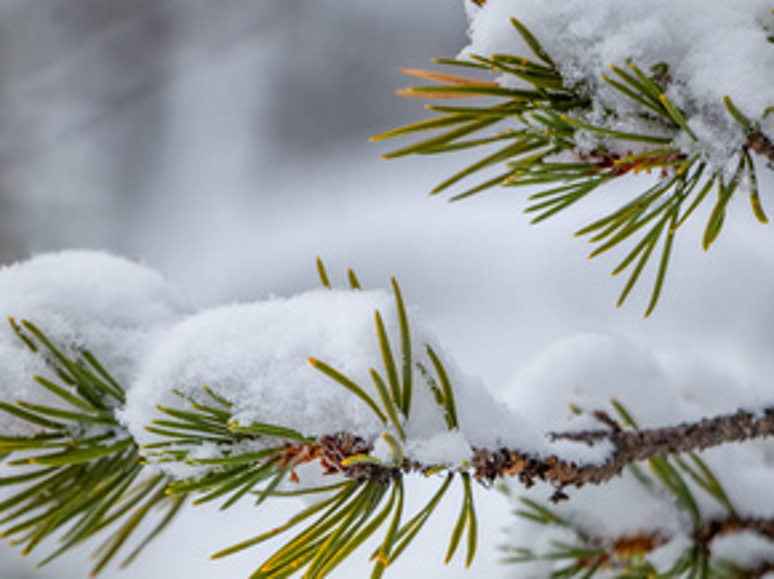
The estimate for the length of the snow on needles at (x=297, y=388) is 3.6 inches.
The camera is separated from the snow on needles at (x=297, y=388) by 13.1 inches.
